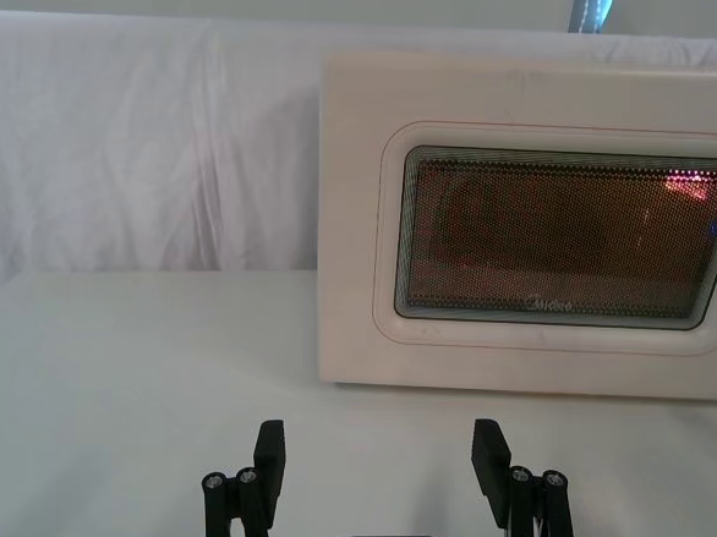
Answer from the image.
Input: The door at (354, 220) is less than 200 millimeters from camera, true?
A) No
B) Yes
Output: A
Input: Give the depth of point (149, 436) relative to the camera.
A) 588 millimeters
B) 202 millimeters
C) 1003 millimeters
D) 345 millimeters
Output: D
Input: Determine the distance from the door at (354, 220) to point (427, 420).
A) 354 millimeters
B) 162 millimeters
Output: B
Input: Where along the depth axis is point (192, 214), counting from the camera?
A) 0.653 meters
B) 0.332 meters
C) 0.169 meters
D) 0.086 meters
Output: A
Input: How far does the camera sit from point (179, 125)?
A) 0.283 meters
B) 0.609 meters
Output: B
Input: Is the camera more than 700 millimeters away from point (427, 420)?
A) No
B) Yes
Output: A
